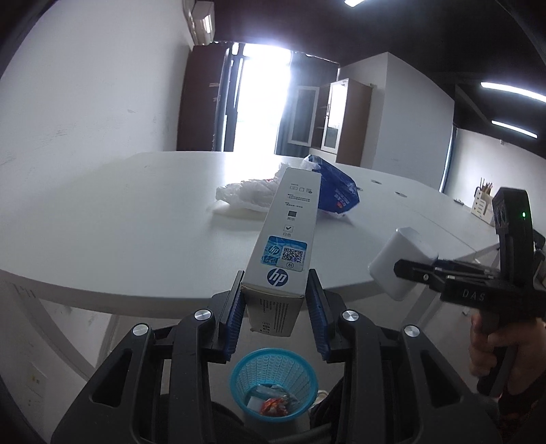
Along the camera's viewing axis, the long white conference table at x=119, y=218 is 0.320 m out.
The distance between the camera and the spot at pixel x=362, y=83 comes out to 2.086 m.
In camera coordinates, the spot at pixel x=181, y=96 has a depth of 1.916 m.
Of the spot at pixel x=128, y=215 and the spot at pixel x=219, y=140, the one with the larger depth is the spot at pixel x=219, y=140.
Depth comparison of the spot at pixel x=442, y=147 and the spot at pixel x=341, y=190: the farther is the spot at pixel x=442, y=147.
